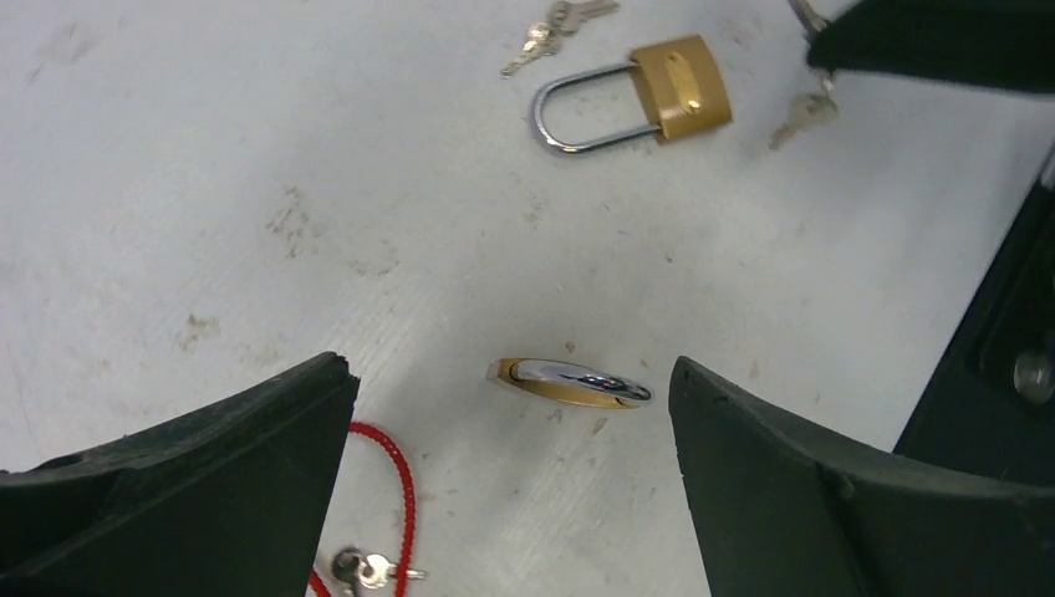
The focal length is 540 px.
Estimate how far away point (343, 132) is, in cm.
28.7
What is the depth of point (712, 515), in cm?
11.2
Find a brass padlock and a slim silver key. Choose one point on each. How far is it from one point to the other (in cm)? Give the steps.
Brass padlock: at (672, 67), depth ~ 30.6 cm
Slim silver key: at (544, 40), depth ~ 31.2 cm
Difference in the image plane ~ 7.5 cm
Depth difference = 31.2 - 30.6 = 0.6 cm
Total distance = sqrt(difference in the image plane**2 + depth difference**2) = sqrt(7.5**2 + 0.6**2) = 7.5 cm
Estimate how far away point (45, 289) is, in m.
0.254
